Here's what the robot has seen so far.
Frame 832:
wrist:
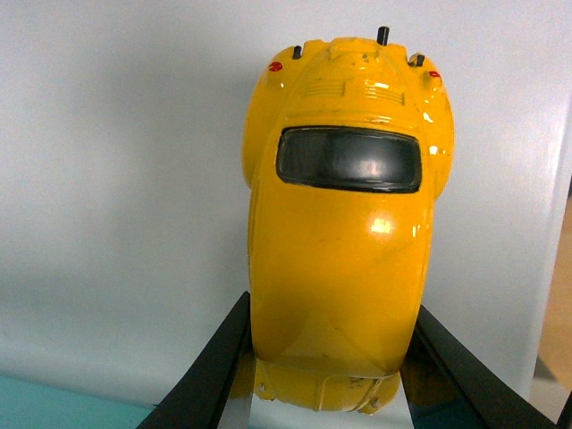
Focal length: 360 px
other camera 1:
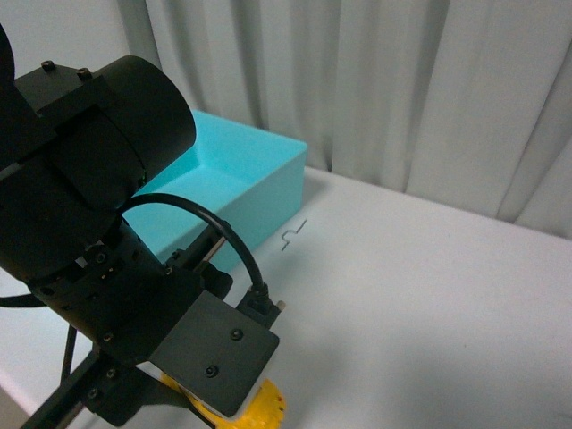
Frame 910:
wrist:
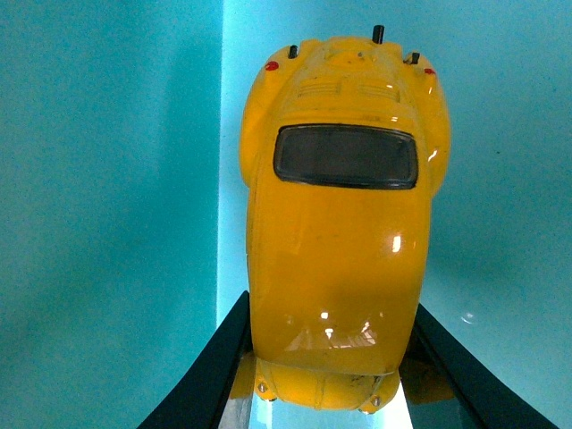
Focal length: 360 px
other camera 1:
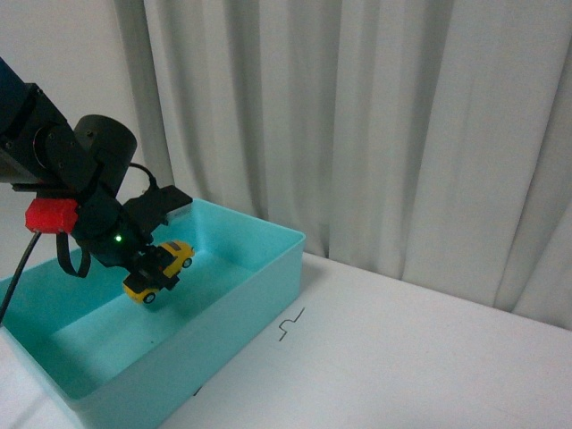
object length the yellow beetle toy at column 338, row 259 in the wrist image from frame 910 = 88 mm.
